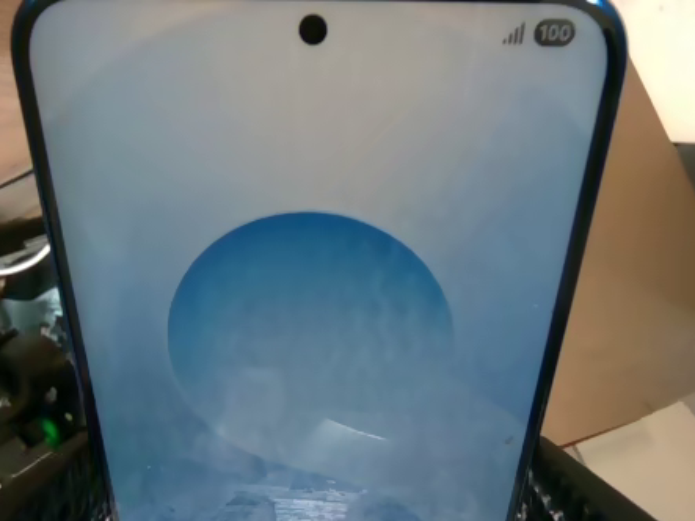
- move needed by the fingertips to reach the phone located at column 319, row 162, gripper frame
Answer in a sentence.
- 0.1 centimeters to the right, 5.7 centimeters up and 0.4 centimeters back to get there.
